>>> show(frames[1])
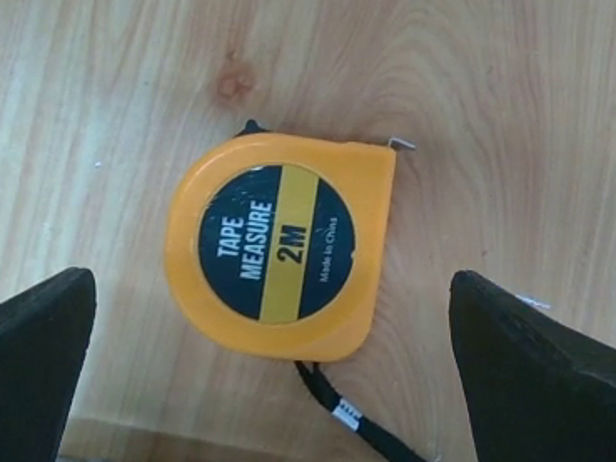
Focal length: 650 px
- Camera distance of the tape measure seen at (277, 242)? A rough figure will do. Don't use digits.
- One hundred sixty-six millimetres.
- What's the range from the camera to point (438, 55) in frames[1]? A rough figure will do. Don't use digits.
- One hundred ninety millimetres.
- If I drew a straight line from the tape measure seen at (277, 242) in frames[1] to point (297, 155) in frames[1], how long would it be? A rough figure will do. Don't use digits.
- Twenty-three millimetres.
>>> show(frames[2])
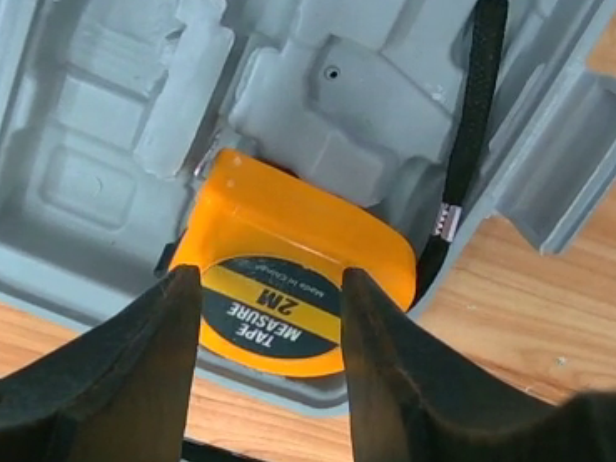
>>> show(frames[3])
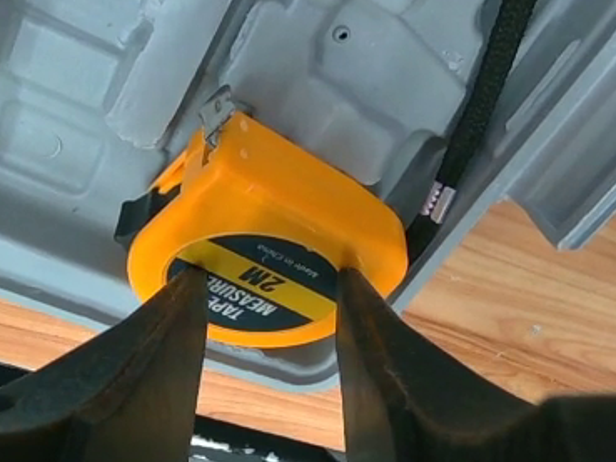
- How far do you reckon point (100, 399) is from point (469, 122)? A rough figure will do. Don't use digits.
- One hundred five millimetres.
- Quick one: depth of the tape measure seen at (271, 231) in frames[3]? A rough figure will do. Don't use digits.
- One hundred thirty-nine millimetres.
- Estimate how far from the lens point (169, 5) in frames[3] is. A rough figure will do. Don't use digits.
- One hundred twenty-five millimetres.
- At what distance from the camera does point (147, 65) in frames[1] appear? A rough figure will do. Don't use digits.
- One hundred eighty-two millimetres.
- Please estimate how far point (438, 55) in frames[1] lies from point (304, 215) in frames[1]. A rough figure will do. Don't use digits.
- Sixty-six millimetres.
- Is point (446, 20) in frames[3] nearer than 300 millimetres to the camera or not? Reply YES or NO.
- YES.
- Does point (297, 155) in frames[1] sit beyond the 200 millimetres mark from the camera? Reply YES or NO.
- NO.
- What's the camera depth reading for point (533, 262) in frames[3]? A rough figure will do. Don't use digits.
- One hundred ninety-eight millimetres.
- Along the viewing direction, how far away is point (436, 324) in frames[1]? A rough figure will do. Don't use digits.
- One hundred ninety-three millimetres.
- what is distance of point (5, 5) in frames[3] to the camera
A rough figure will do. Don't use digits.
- One hundred twenty-nine millimetres.
